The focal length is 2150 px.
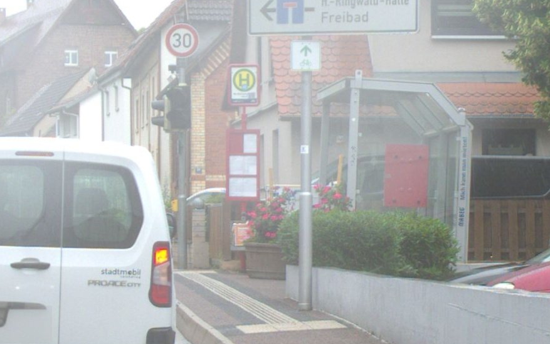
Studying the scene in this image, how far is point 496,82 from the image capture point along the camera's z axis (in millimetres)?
37172

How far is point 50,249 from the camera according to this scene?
42.7ft

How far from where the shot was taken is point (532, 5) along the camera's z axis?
84.3 ft

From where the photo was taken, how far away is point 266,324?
19528 mm

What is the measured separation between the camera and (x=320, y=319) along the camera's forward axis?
68.2 ft

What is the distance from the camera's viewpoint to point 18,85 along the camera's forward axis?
13050 mm

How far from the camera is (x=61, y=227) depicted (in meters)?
13.1

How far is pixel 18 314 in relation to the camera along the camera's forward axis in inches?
512

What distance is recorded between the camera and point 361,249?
73.5ft

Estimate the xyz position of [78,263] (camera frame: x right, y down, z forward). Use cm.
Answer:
(-120, 55, 1303)
